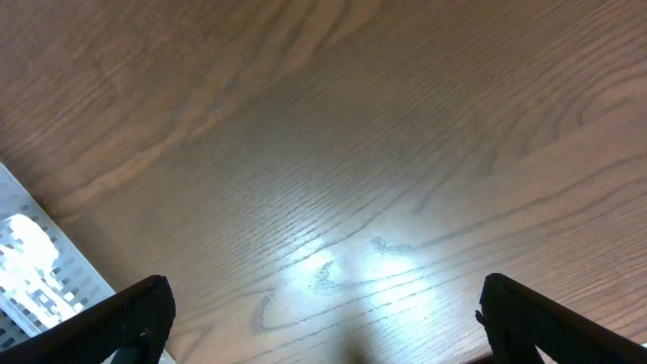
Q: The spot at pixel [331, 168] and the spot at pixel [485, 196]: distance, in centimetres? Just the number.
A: 15.1
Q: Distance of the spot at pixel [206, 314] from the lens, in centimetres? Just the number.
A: 37.0
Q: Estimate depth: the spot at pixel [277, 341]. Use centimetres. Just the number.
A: 37.6
